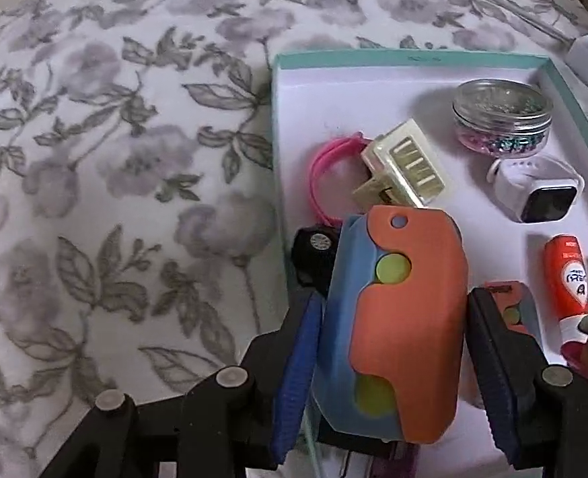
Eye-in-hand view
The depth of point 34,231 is 10.1 inches.
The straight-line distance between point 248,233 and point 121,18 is 11.1 inches.
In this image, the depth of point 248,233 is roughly 9.8 inches.
